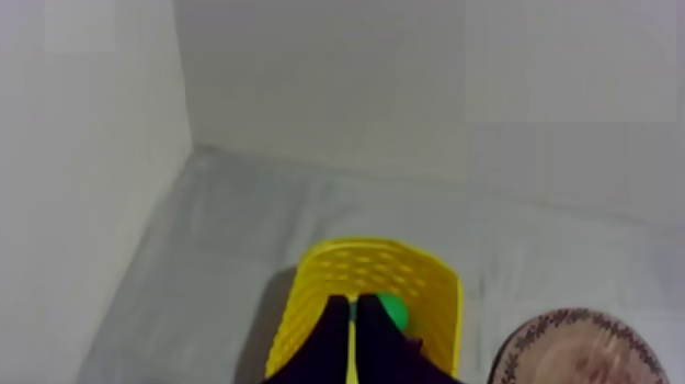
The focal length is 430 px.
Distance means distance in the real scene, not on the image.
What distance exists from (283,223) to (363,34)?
305mm

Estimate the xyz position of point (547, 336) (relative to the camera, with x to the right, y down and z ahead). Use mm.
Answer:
(293, 206, 532)

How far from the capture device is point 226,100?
25.94 inches

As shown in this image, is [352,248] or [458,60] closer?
[352,248]

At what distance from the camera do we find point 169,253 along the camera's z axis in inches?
23.30

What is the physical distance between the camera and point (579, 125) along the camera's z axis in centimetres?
58.4

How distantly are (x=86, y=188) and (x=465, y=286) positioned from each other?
53.0 centimetres

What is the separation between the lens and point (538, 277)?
0.611 meters

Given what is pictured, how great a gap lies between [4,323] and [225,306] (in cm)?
29.6

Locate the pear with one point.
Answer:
(390, 306)

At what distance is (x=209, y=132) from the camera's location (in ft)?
2.329

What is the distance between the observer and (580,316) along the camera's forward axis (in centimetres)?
55.3

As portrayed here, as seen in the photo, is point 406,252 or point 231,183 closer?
point 406,252

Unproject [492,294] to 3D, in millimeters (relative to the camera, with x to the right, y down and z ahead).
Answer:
(222, 151, 588)

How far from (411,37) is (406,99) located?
0.098 meters

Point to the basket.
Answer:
(360, 267)

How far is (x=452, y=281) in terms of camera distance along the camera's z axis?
47.4 centimetres

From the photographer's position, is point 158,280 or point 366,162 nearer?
point 158,280

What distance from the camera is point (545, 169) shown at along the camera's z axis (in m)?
0.653
